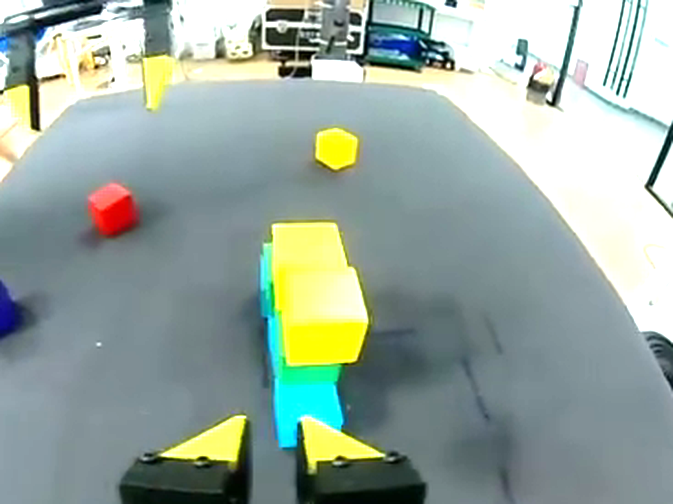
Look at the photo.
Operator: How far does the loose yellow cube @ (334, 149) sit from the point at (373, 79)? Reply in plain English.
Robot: About 3.24 meters.
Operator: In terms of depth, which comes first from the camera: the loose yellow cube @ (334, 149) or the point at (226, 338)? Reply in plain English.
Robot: That would be the point at (226, 338).
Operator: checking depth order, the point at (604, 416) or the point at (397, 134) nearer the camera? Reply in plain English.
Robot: I'd say the point at (604, 416).
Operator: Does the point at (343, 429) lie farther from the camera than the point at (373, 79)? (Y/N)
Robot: N
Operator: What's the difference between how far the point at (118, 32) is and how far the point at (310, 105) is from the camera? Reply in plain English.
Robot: Approximately 1.58 meters.
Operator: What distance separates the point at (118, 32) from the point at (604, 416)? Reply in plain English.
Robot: It comes to 3.08 meters.
